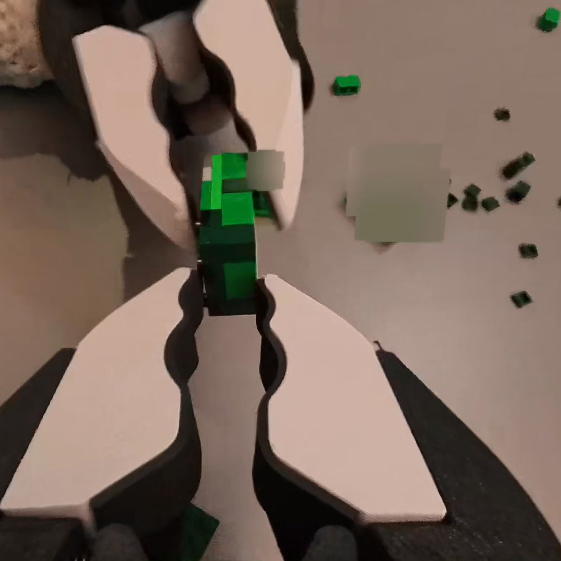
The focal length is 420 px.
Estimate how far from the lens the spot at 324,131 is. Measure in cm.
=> 29.1 cm
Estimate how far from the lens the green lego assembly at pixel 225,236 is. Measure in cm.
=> 11.9 cm
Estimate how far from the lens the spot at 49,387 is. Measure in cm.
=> 7.7 cm
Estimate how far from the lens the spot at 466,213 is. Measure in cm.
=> 27.6 cm
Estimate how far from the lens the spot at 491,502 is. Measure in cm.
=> 6.6 cm
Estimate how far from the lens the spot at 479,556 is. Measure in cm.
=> 5.9 cm
